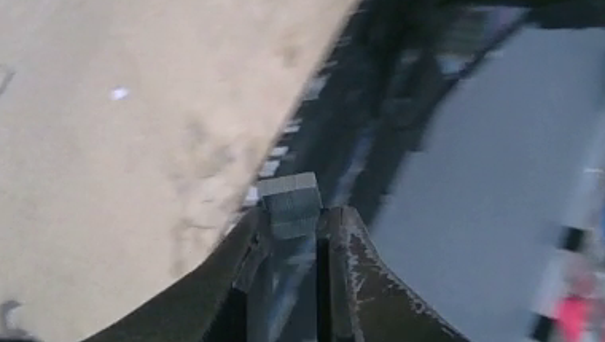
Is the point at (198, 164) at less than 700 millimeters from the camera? Yes.
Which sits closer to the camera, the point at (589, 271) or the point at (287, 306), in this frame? The point at (287, 306).
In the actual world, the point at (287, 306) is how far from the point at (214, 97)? About 132 millimeters.
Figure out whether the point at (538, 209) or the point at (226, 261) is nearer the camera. The point at (226, 261).
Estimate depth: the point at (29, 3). About 236 millimeters.
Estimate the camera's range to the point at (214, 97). About 317 millimeters.
